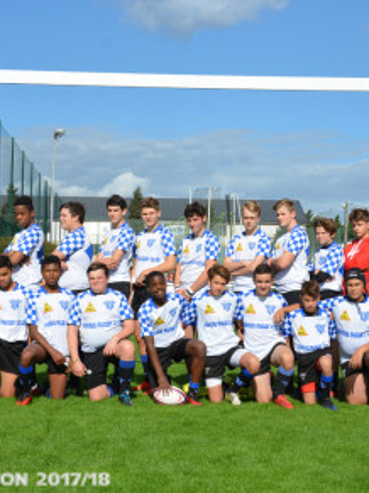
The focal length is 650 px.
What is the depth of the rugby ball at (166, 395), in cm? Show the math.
Endpoints: (152, 395), (185, 395)
True span ~ 26.8 cm
Span in the image = 185 - 152 = 33 px
Distance = focal length * true span / span in the image = 650 * 26.8 / 33 = 527.9 cm
